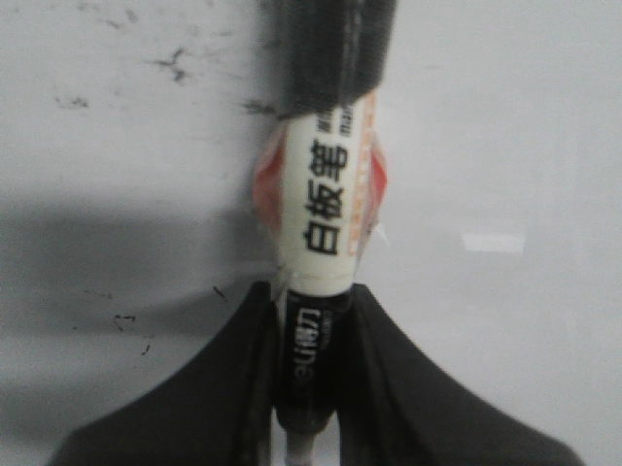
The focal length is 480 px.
What's the z-distance of the point at (607, 152) from the camera, in inches? A rough figure will do.
Answer:
4 inches.
Say which is more distant from the camera: the point at (276, 64) or the point at (57, 288).
Answer:
The point at (57, 288).
Looking at this photo, is the point at (418, 73) or the point at (83, 296) farther from where the picture was taken?
Answer:
The point at (83, 296).
